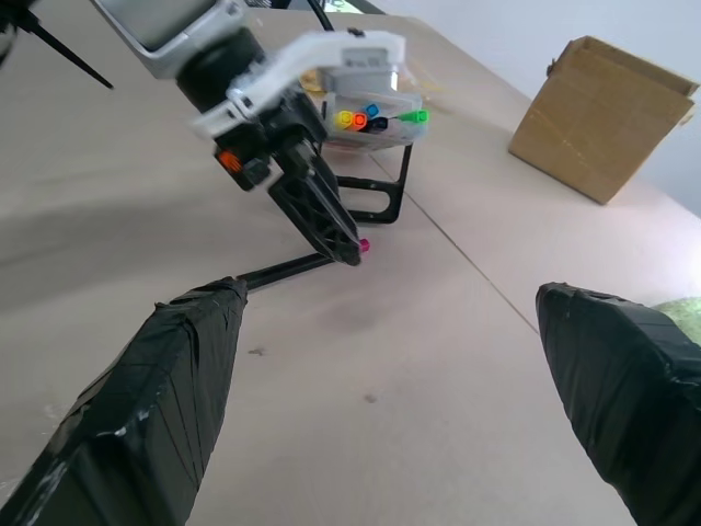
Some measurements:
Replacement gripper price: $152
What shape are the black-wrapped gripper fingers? They are long and taper towards their tips.
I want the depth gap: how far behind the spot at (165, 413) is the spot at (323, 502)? about 0.133 m
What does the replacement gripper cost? The replacement gripper costs $152.
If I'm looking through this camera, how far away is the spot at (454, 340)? about 0.279 m
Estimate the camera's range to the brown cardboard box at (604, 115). about 0.442 m
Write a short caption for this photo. A robot arm reaches over a pale surface with colourful markers nearby.
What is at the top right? A cardboard box
